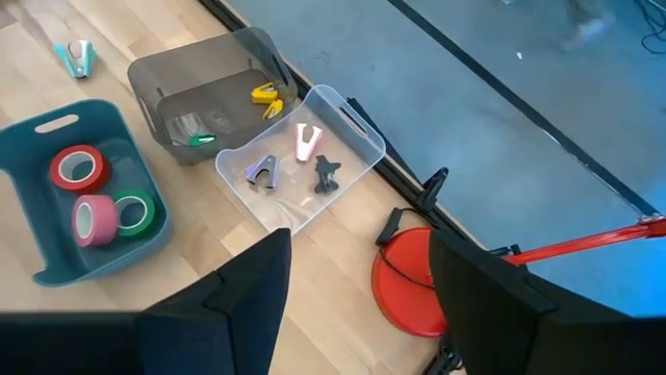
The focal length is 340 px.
1. Panning which way, right or left, would carry the blue bin at pixel (x=77, y=264) out of view before it ever reaches the centre? Format: JSON
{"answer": "right"}
2. Does the right side of the frame lie nearer to the green tape roll at pixel (x=130, y=197) than the left side does? Format: JSON
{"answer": "no"}
3. Would the green tape roll at pixel (x=130, y=197) appear on the right or left if this photo were shown unmirrored? Format: JSON
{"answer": "left"}
4. If you had to point to where the blue bin at pixel (x=77, y=264) isn't, would you point left or right of centre? Format: JSON
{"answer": "right"}
